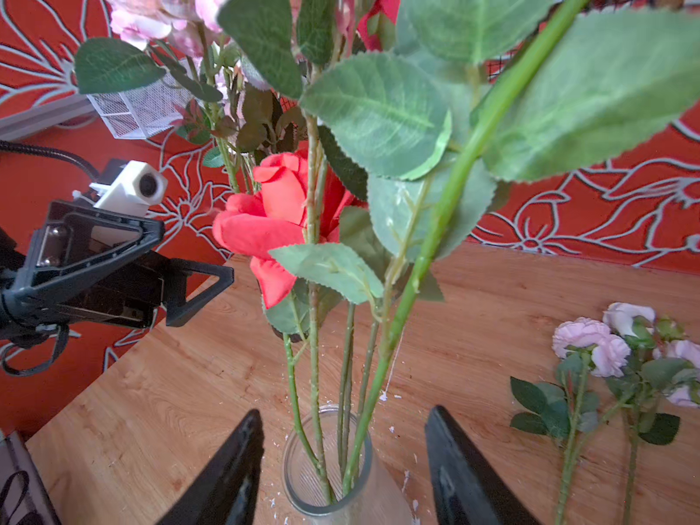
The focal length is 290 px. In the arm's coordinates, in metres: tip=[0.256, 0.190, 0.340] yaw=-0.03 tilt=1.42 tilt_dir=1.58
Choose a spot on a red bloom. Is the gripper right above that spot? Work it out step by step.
Red bloom: pixel (261, 223)
Going straight down, the gripper lands: below the image
Error right in the image ≈ -0.036 m
Error up in the image ≈ 0.085 m
Image right, in the arm's axes = (cos(yaw), sin(yaw)) = (cos(-0.03), sin(-0.03)) = (1.000, -0.030)
Image up, in the arm's axes = (-sin(yaw), cos(yaw)) = (0.030, 1.000)
Move = error right × image right + error up × image up = -0.036 × (1.000, -0.030) + 0.085 × (0.030, 1.000) = (-0.033, 0.086) m
Goal = tip + move = (0.256, 0.190) + (-0.033, 0.086) = (0.223, 0.276) m
Length of the move = √((-0.033)² + 0.086²) = 0.092 m
Lined up (within 0.02 m)? 0.092 ≥ 0.02, so no
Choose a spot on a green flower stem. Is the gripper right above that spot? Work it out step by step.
Green flower stem: pixel (521, 71)
Going straight down, the gripper lands: below the image
Error right in the image ≈ 0.065 m
Error up in the image ≈ 0.034 m
Image right, in the arm's axes = (cos(yaw), sin(yaw)) = (cos(-0.03), sin(-0.03)) = (1.000, -0.030)
Image up, in the arm's axes = (-sin(yaw), cos(yaw)) = (0.030, 1.000)
Move = error right × image right + error up × image up = 0.065 × (1.000, -0.030) + 0.034 × (0.030, 1.000) = (0.066, 0.032) m
Goal = tip + move = (0.256, 0.190) + (0.066, 0.032) = (0.322, 0.222) m
Length of the move = √(0.066² + 0.032²) = 0.073 m
Lined up (within 0.02 m)? 0.073 ≥ 0.02, so no
